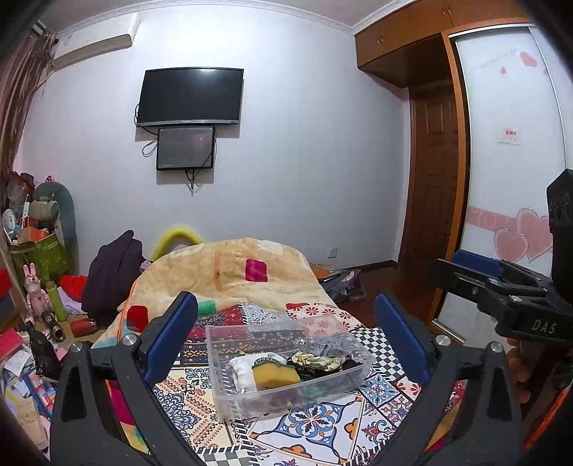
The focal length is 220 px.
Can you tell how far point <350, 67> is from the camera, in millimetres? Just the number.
1583
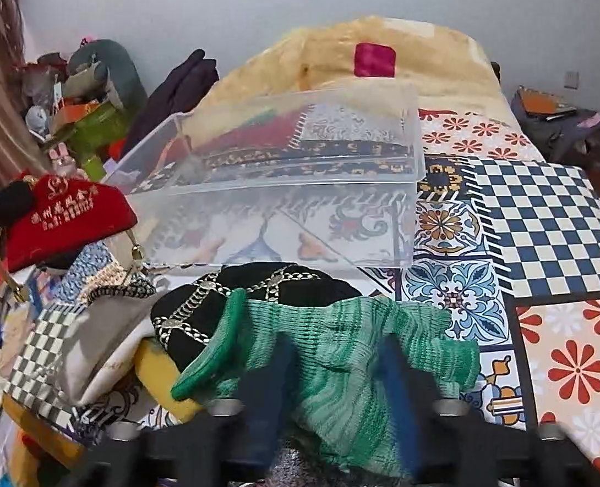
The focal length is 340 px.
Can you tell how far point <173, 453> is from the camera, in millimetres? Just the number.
62
